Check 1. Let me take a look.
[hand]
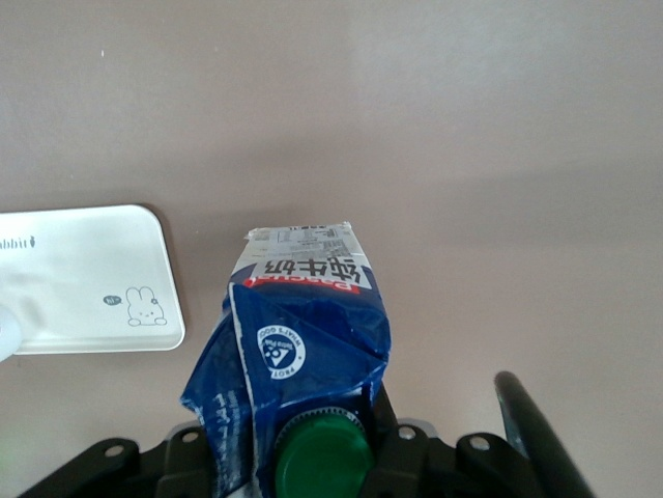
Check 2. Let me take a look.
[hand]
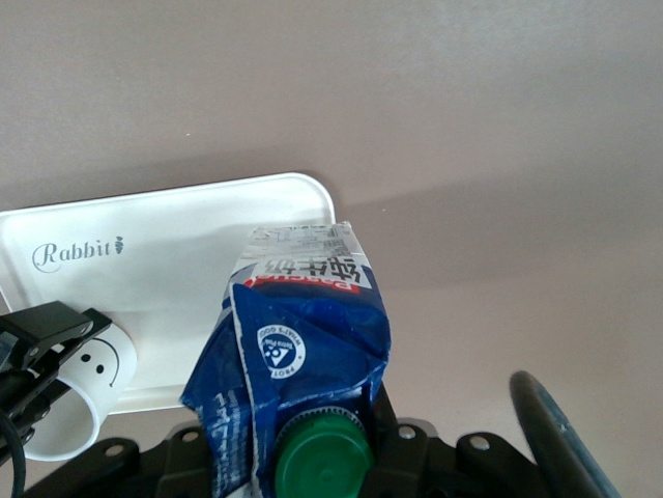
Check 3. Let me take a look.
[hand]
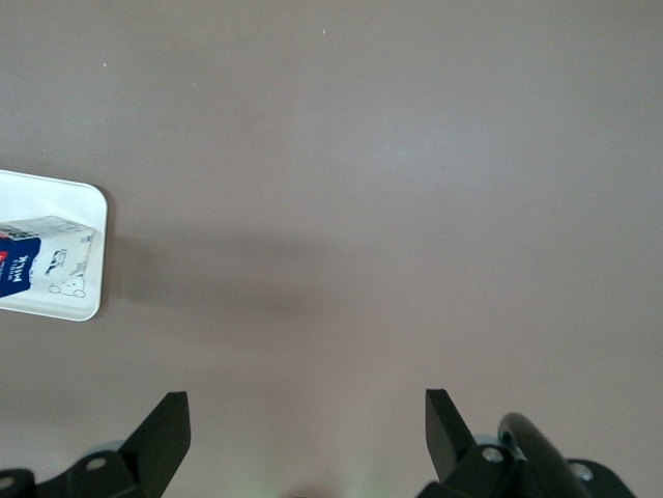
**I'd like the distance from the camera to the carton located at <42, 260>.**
It's roughly 53.1 cm from the lens.

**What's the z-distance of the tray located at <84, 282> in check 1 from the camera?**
Estimated at 56.9 cm.

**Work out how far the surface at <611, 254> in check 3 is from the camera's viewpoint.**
About 61.3 cm.

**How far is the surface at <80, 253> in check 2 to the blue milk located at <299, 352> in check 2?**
Just about 31.5 cm.

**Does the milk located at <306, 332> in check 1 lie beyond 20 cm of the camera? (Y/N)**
N

